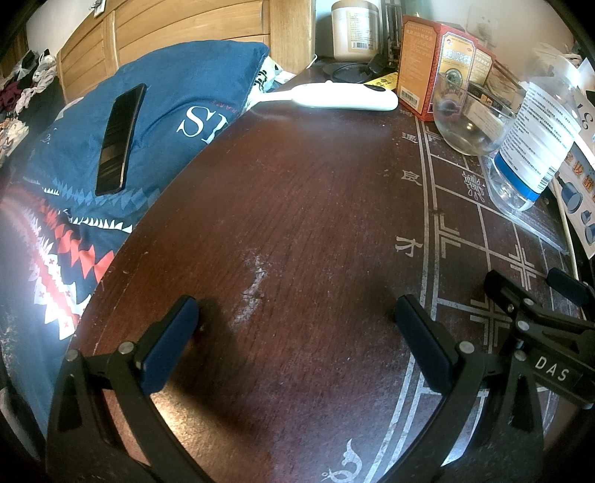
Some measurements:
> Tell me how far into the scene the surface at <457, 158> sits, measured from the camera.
212 millimeters
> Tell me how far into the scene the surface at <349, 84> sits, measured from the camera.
239 millimeters
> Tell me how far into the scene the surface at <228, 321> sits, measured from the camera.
119 millimeters
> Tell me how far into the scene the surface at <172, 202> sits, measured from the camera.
173 millimeters
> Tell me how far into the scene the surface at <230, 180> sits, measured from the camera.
184 millimeters
